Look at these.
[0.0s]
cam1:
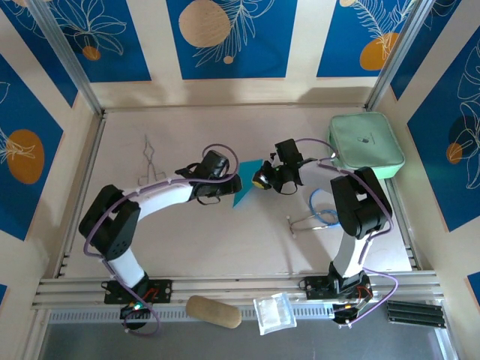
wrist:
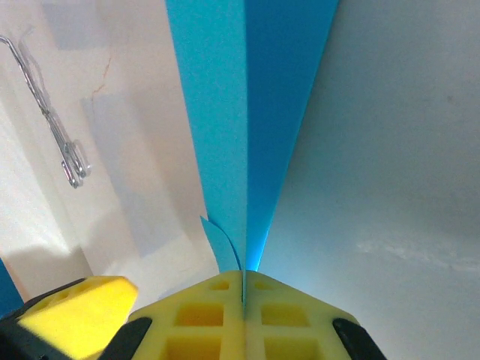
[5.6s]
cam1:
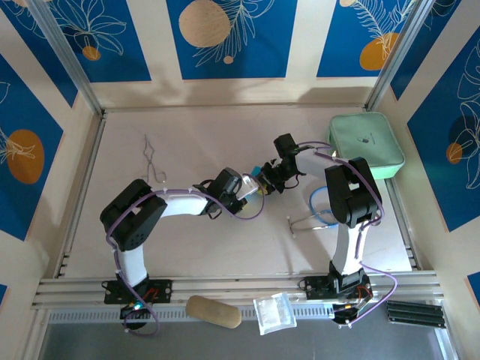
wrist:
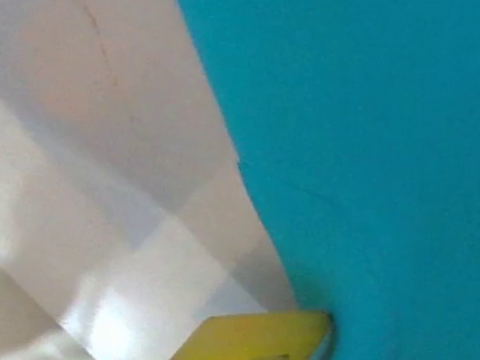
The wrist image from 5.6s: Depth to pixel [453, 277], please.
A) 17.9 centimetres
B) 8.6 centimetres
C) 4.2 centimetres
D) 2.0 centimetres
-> B) 8.6 centimetres
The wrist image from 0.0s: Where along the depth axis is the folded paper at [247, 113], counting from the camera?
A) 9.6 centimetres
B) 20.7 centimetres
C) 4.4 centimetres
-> A) 9.6 centimetres
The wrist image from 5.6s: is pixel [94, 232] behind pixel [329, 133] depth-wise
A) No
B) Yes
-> B) Yes
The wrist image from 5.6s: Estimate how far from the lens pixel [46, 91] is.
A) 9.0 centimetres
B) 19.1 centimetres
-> B) 19.1 centimetres
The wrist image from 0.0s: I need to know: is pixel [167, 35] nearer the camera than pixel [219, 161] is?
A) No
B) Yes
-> A) No
